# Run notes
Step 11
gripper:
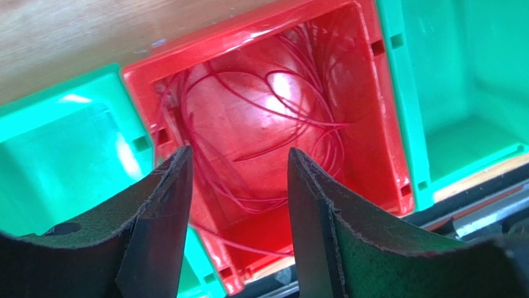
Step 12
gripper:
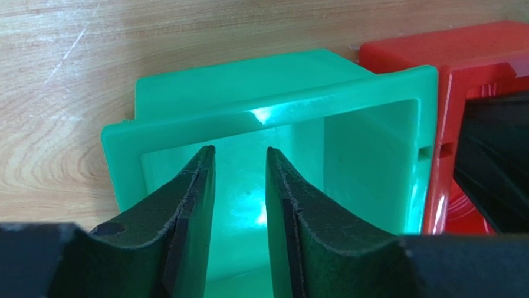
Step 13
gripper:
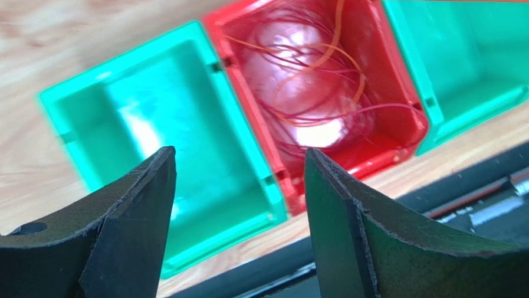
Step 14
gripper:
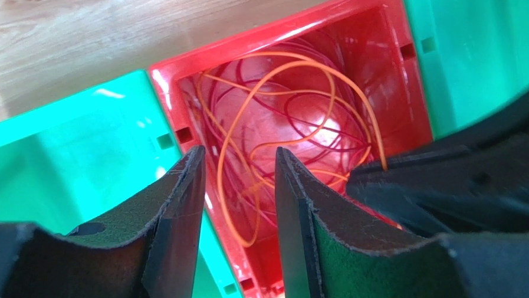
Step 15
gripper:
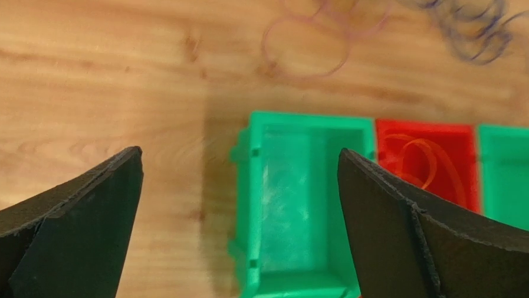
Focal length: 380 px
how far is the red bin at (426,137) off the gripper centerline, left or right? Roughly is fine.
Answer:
right by 19 centimetres
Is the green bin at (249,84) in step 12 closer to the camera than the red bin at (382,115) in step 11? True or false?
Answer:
true
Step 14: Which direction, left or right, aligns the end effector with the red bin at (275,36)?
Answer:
right
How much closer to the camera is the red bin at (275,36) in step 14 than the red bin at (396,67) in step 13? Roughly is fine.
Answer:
11 centimetres
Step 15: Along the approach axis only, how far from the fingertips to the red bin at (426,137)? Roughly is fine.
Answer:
15 centimetres
